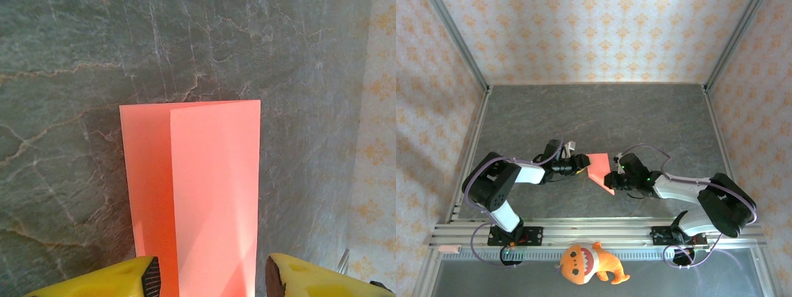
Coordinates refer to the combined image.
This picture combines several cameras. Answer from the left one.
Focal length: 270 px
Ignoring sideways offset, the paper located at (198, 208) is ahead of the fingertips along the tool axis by 15mm.
